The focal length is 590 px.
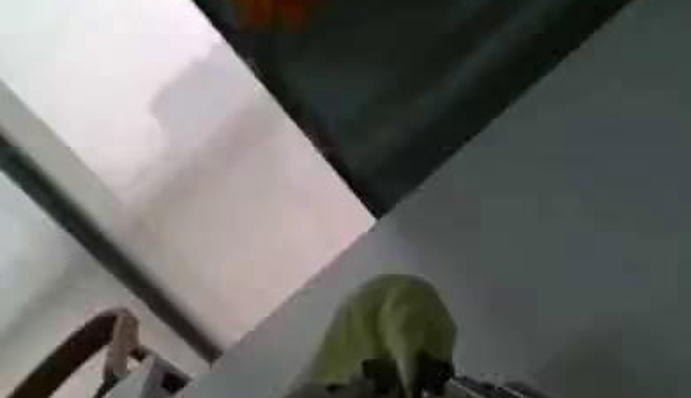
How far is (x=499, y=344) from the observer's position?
1.103 feet

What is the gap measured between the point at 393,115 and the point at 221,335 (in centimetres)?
99.4

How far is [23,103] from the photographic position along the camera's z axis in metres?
1.638

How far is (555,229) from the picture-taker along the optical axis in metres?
0.387

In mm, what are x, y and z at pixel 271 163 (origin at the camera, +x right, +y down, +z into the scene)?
(-215, -102, 1722)

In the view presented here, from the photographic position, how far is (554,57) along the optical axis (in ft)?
4.947

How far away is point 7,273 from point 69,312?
0.681ft

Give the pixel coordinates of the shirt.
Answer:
[386,331]

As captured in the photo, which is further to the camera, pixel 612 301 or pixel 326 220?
pixel 326 220

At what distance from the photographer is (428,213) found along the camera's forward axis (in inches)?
21.83

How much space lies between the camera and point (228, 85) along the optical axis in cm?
165.5

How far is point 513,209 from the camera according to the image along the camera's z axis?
448 millimetres

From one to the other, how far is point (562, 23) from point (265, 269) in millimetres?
1093

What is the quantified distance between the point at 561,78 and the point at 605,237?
294 millimetres

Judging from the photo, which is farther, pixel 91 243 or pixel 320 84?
pixel 91 243

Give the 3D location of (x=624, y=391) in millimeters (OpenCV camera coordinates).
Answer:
(125, 86, 251)

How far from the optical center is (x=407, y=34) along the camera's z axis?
1483 mm

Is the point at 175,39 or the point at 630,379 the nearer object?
the point at 630,379
